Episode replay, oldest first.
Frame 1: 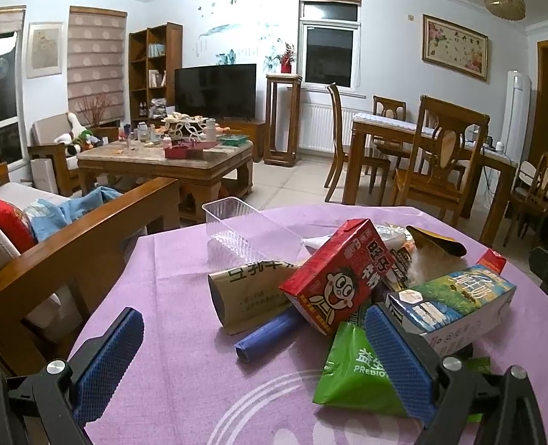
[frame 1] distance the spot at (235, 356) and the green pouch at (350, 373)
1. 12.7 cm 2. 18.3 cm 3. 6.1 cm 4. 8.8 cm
4
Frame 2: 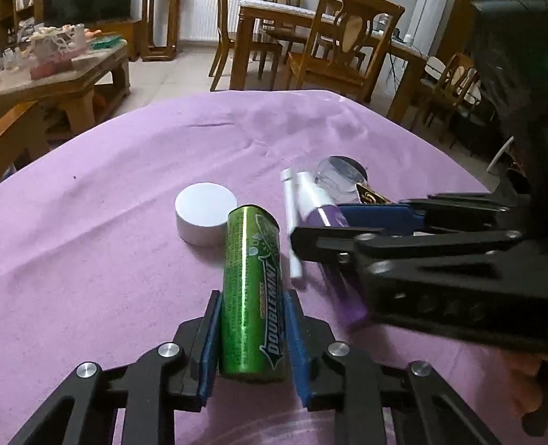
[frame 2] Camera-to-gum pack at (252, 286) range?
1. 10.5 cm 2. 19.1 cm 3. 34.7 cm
1
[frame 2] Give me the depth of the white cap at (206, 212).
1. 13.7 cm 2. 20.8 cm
1
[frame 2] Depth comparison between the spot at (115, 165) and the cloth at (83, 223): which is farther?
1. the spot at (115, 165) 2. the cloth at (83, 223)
1
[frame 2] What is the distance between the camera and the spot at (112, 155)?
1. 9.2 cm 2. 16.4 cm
2
